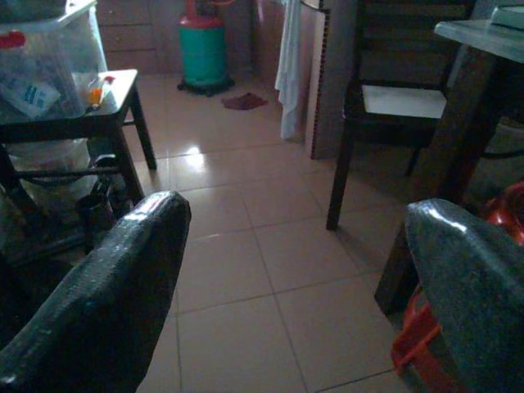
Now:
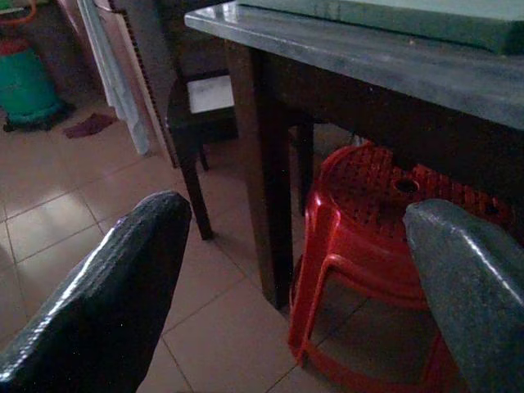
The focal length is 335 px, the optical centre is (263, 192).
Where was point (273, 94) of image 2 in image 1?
[501, 109]
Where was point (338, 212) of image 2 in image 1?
[521, 233]
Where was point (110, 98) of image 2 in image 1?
[279, 82]
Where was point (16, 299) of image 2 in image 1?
hidden
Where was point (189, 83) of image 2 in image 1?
[363, 86]
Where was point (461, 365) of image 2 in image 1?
on the gripper
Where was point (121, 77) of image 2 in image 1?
[296, 67]
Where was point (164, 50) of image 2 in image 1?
[346, 52]
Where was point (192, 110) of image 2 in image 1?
[367, 110]
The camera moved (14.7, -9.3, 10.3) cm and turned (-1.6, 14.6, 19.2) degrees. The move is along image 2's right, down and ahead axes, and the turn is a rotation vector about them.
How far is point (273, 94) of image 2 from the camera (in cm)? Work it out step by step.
Same point in image 1: (501, 109)
Lens distortion: small
Without the rotation = (501, 109) rotated by (1.6, -14.6, -19.2) degrees = (358, 57)
Parallax in x = 358 - 273 = 85 px
Pixels from centre = 358 - 263 = 95 px
Depth = (focal length · move right - pixels from centre · move ahead) / parallax = (335 · 14.7 - 95 · 10.3) / 85 = (4924.5 - 978.5) / 85 = 3946 / 85 = 46.4 cm
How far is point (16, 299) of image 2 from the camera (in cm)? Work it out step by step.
Same point in image 1: hidden, so can't triangulate
Estimated depth ≈ 102.3 cm
